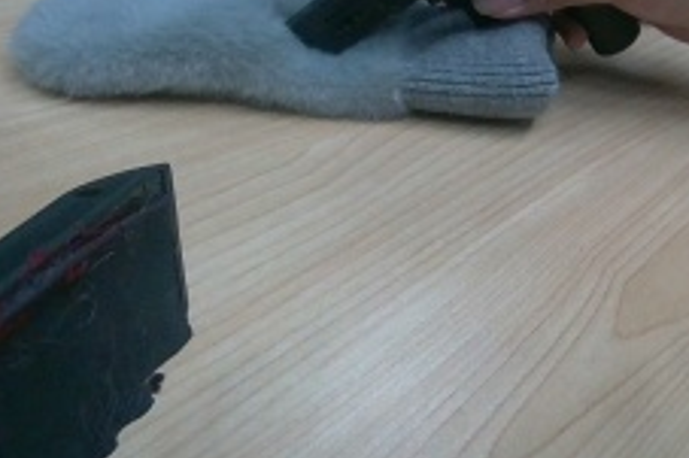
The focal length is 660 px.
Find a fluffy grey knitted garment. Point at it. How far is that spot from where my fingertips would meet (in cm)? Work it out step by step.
Where the fingertips would meet: at (499, 214), depth ≈ 11.4 cm
Fluffy grey knitted garment: at (113, 40), depth ≈ 25.6 cm
Ahead = object depth - fingertip depth = 25.6 - 11.4 = 14.2 cm
Right of the fingertips ≈ -13.8 cm
Down from the fingertips ≈ -5.8 cm
Straight-line distance = sqrt(ahead^2 + right^2 + down^2) = sqrt(14.2^2 + (-13.8)^2 + (-5.8)^2) = 20.6 cm
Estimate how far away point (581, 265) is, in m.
0.212
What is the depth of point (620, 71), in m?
0.343
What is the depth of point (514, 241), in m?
0.219
